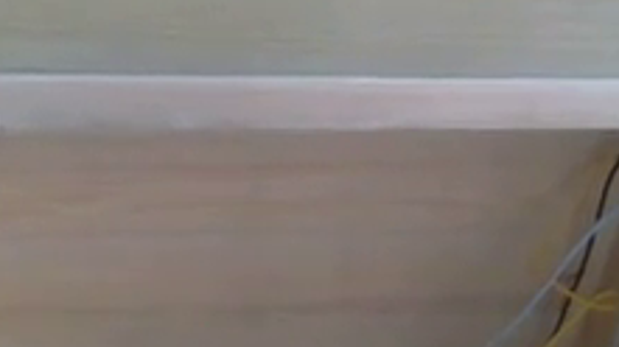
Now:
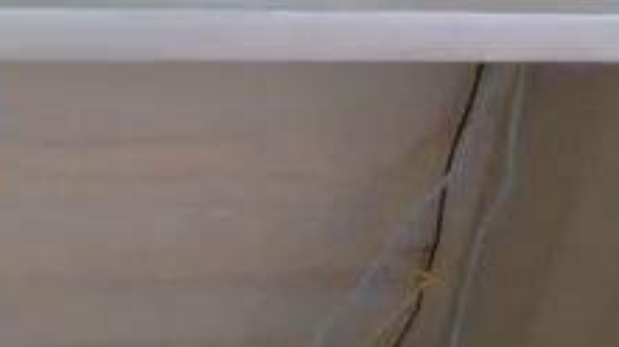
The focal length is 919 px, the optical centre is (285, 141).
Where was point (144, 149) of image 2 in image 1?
[307, 178]
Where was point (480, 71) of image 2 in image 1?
out of view
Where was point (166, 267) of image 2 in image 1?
[313, 294]
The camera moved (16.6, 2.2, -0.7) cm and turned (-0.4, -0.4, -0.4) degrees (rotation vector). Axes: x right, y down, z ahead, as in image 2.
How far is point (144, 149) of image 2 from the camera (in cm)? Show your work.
In image 1: (307, 178)
Lens distortion: small
Without the rotation = (307, 178) rotated by (0.4, 0.4, 0.4) degrees = (313, 172)
Parallax in x = 313 − 144 = 169 px
Pixels from centre = 313 − 285 = 28 px
Depth = (focal length × move right − pixels from centre × move ahead) / parallax = (919 × 16.6 − 28 × (-0.7)) / 169 = (15255.4 − (-19.6)) / 169 = 15275 / 169 = 90.4 cm
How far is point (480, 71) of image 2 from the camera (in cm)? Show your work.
In image 1: out of view, so can't triangulate
Estimated depth ≈ 86.5 cm
